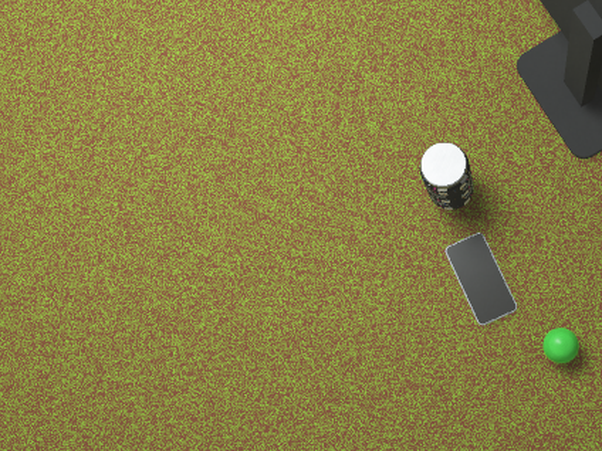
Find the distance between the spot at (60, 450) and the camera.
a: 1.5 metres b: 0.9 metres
a
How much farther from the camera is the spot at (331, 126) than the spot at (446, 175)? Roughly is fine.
0.2 metres
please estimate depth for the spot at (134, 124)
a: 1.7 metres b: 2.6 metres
a
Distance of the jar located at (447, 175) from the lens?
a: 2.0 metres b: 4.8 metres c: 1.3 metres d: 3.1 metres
c
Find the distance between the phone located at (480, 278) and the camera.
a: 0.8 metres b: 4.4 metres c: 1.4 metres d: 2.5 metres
c
